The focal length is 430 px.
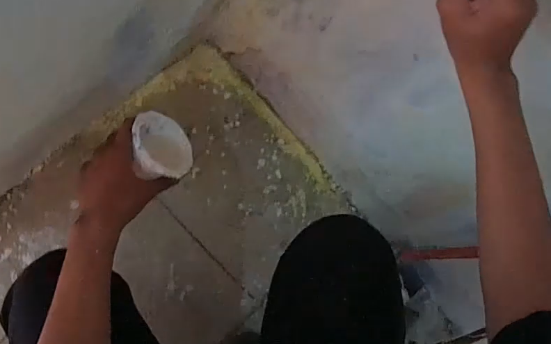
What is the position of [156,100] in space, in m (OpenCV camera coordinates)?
(-0.250, -0.150, 0.869)

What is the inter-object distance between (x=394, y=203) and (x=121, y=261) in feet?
1.82

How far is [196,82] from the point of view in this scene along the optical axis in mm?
915

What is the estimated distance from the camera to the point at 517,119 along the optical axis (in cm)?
34.2

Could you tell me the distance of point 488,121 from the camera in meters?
0.35

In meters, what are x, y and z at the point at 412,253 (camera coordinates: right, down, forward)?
(0.300, 0.177, 0.891)

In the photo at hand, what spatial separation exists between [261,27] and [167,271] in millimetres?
504

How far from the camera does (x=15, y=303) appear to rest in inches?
17.51

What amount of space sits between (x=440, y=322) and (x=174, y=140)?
0.75m

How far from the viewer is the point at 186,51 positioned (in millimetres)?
900

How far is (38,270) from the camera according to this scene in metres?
0.47

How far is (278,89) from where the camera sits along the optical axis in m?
0.90

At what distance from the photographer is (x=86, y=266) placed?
0.42 meters

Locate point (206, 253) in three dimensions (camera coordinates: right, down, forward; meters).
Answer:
(-0.137, 0.163, 0.838)

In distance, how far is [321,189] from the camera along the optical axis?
38.21 inches
